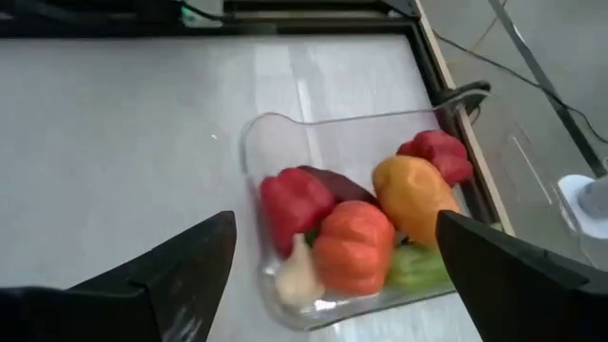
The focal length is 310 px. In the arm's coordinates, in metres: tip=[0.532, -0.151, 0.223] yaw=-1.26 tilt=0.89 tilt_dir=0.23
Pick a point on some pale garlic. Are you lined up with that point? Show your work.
Pale garlic: pixel (296, 271)
Where the gripper would land if lowered vertically: (298, 297)
Error right in the picture ~ -0.002 m
Error up in the picture ~ 0.019 m
Picture right, in the arm's axes = (cos(yaw), sin(yaw)) = (cos(-1.26), sin(-1.26)) = (0.306, -0.952)
Picture up, in the arm's axes = (-sin(yaw), cos(yaw)) = (0.952, 0.306)
Move = error right * picture right + error up * picture up = -0.002 * (0.306, -0.952) + 0.019 * (0.952, 0.306) = (0.017, 0.008) m
Target = tip + move = (0.532, -0.151) + (0.017, 0.008) = (0.549, -0.143) m
Distance to move = sqrt(0.017**2 + 0.008**2) = 0.019 m
Lined up (within 0.02 m)? 0.019 < 0.02, so yes
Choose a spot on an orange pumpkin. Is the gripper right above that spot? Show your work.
Orange pumpkin: pixel (353, 249)
Where the gripper would land if lowered vertically: (298, 297)
Error right in the picture ~ 0.038 m
Error up in the picture ~ 0.029 m
Picture right, in the arm's axes = (cos(yaw), sin(yaw)) = (cos(-1.26), sin(-1.26)) = (0.306, -0.952)
Picture up, in the arm's axes = (-sin(yaw), cos(yaw)) = (0.952, 0.306)
Move = error right * picture right + error up * picture up = 0.038 * (0.306, -0.952) + 0.029 * (0.952, 0.306) = (0.039, -0.027) m
Target = tip + move = (0.532, -0.151) + (0.039, -0.027) = (0.571, -0.178) m
Distance to move = sqrt(0.039**2 + (-0.027)**2) = 0.047 m
Lined up (within 0.02 m)? 0.047 >= 0.02, so no
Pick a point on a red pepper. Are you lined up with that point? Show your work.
Red pepper: pixel (292, 205)
Where the gripper would land if lowered vertically: (298, 297)
Error right in the picture ~ -0.009 m
Error up in the picture ~ 0.068 m
Picture right, in the arm's axes = (cos(yaw), sin(yaw)) = (cos(-1.26), sin(-1.26)) = (0.306, -0.952)
Picture up, in the arm's axes = (-sin(yaw), cos(yaw)) = (0.952, 0.306)
Move = error right * picture right + error up * picture up = -0.009 * (0.306, -0.952) + 0.068 * (0.952, 0.306) = (0.062, 0.029) m
Target = tip + move = (0.532, -0.151) + (0.062, 0.029) = (0.594, -0.122) m
Distance to move = sqrt(0.062**2 + 0.029**2) = 0.068 m
Lined up (within 0.02 m)? 0.068 >= 0.02, so no
